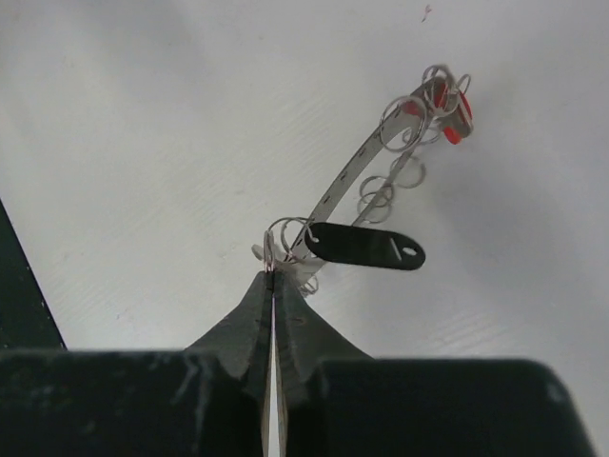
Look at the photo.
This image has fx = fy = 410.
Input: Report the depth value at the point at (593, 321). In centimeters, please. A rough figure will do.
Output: approx. 26 centimeters
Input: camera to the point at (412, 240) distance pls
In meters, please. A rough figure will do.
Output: approx. 0.29 meters
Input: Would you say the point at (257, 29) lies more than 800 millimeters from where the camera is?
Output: no
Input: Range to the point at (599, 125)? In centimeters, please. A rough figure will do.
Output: approx. 26 centimeters
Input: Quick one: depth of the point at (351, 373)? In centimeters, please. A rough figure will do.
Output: approx. 3 centimeters
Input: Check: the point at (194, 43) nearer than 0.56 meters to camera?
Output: yes
